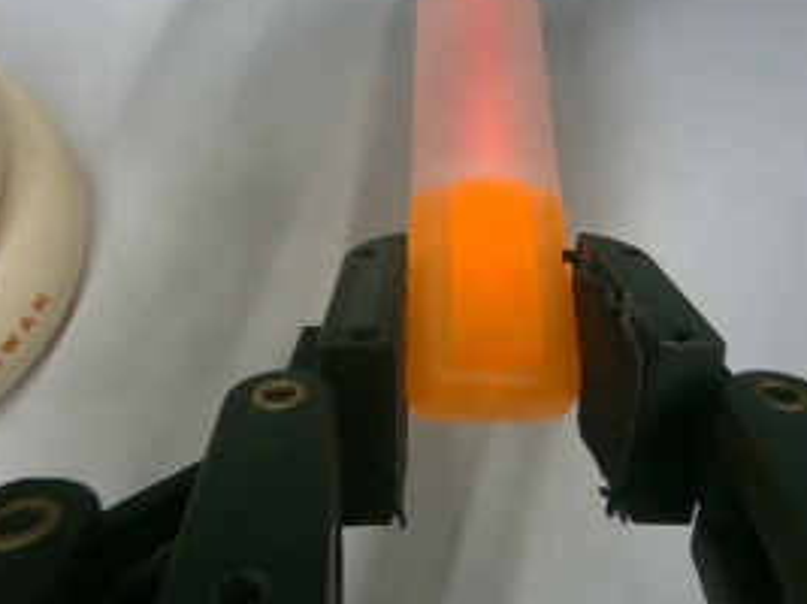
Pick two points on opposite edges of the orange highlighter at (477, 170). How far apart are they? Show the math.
Physical size ≈ 2.2 cm
Edges: (412, 170), (557, 170)
Apparent size = 557 - 412 = 145 px
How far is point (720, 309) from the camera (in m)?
0.157
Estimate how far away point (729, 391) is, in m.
0.070
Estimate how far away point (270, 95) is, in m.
0.179
